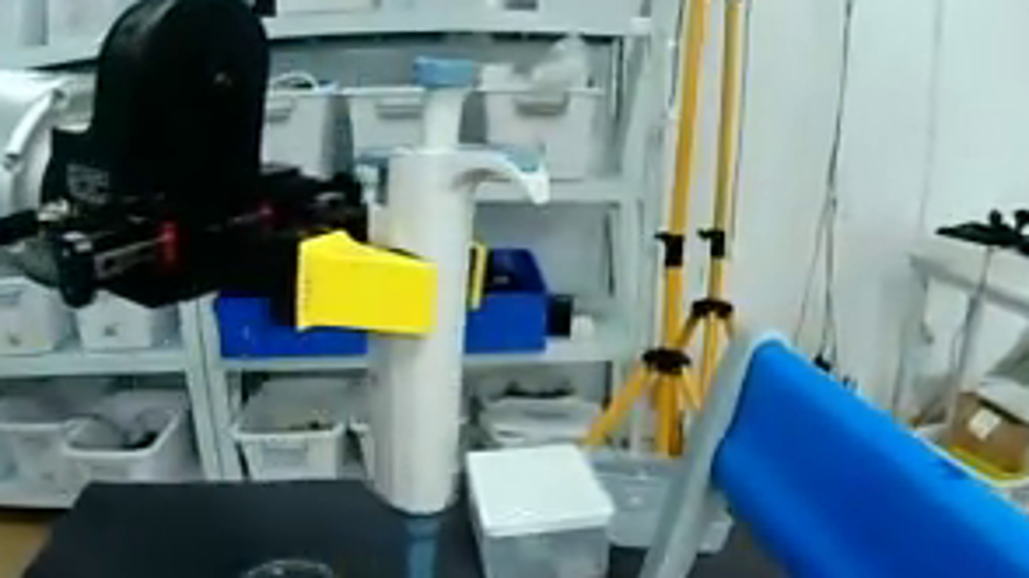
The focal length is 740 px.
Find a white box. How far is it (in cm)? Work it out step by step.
Location: (540, 513)
Endpoints: (472, 524), (615, 508)
Apparent span = √((615 − 472)² + (524 − 508)²) = 144 px
Physical span ≈ 11.2 cm
Distance = focal length × physical span / apparent span = 740 × 11.2 / 144 = 57.6 cm
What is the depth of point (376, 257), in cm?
18.7
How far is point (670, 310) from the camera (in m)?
1.835
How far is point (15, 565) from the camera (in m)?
1.486
